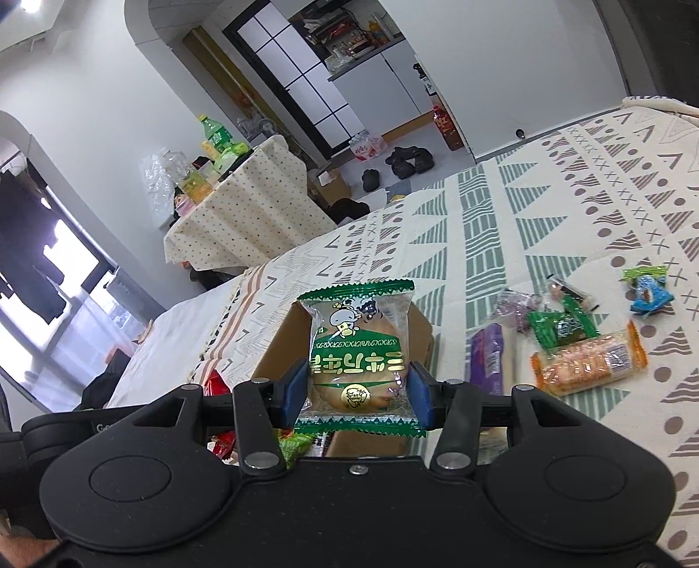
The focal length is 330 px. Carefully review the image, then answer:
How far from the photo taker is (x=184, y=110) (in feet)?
4.64

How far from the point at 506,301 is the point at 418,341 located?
3.76 inches

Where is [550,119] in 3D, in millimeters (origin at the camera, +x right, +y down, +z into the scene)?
(894, -781, 1171)

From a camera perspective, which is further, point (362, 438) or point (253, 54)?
point (253, 54)

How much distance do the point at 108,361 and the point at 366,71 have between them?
10.440 feet

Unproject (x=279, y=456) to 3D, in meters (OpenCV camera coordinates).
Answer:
(-0.016, 0.034, 0.057)

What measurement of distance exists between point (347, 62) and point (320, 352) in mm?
2758

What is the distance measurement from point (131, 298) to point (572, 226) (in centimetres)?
252.4

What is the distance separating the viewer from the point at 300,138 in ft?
10.25

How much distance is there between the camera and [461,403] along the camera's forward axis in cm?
8.2

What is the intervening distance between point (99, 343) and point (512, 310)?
9.721ft

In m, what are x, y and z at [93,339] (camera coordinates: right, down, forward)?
(-2.216, 0.439, 2.035)

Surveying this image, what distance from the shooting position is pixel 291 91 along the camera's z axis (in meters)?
2.81

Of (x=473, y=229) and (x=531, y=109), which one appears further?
(x=531, y=109)

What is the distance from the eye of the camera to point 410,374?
0.392 ft

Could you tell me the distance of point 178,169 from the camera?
836 mm

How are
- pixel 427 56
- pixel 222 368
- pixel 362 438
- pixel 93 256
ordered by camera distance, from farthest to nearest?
pixel 93 256 → pixel 427 56 → pixel 222 368 → pixel 362 438

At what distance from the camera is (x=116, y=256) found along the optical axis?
1.47m

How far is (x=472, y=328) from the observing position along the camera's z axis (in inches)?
12.95

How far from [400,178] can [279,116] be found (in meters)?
1.90

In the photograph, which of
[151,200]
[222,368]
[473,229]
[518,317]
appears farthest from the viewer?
[151,200]

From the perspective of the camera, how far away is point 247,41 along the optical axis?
2.43 meters

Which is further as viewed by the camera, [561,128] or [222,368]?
[561,128]
